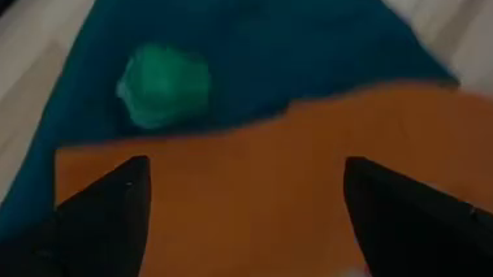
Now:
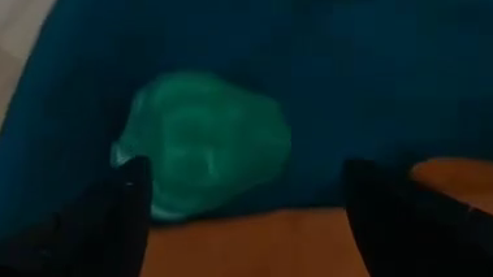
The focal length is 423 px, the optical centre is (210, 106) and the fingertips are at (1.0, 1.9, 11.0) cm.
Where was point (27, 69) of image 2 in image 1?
[69, 58]
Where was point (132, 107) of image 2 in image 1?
[126, 66]
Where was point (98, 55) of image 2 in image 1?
[109, 43]
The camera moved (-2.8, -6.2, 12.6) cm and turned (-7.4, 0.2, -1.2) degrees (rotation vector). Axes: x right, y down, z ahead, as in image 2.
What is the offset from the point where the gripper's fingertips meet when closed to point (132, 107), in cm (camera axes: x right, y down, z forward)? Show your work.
Match in image 1: (126, 66)
Lens distortion: small
Corrected for the turn = (126, 66) rotated by (7.4, -0.2, 1.2) degrees = (124, 8)
Disparity in y = 8 - 107 = -99 px
Pixels from centre = 8 - 106 = -98 px
Depth = (focal length * move down - pixels from centre * move ahead) / disparity = (423 * (-6.2) - (-98) * 12.6) / (-99) = (-2622.6 - (-1234.8)) / (-99) = -1387.8 / (-99) = 14.0 cm
Right of the camera = (x - centre x) * depth / focal length = (132 - 210) * 14.0 / 423 = -2.6 cm
Down from the camera = (y - centre y) * depth / focal length = (107 - 106) * 14.0 / 423 = 0.0 cm
From the fingertips = (right, down, depth) - fingertips = (-2.6, 0.0, 14.0) - (1.0, 1.9, 11.0) = (-3.6, -1.9, 3.0) cm
Is that point where the fingertips would close? no
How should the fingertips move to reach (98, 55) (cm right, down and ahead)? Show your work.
Match in image 1: (109, 43)
Lens distortion: small
Corrected for the turn = (109, 43) rotated by (7.4, -0.2, 1.2) degrees = (106, -17)
Disparity in y = -17 - 55 = -72 px
Pixels from centre = -17 - 106 = -123 px
Depth = (focal length * move down - pixels from centre * move ahead) / disparity = (423 * (-6.2) - (-123) * 12.6) / (-72) = (-2622.6 - (-1549.8)) / (-72) = -1072.8 / (-72) = 14.9 cm
Right of the camera = (x - centre x) * depth / focal length = (98 - 210) * 14.9 / 423 = -3.9 cm
Down from the camera = (y - centre y) * depth / focal length = (55 - 106) * 14.9 / 423 = -1.8 cm
From the fingertips = (right, down, depth) - fingertips = (-3.9, -1.8, 14.9) - (1.0, 1.9, 11.0) = (-4.9, -3.7, 3.9) cm
Is that point where the fingertips would close? no
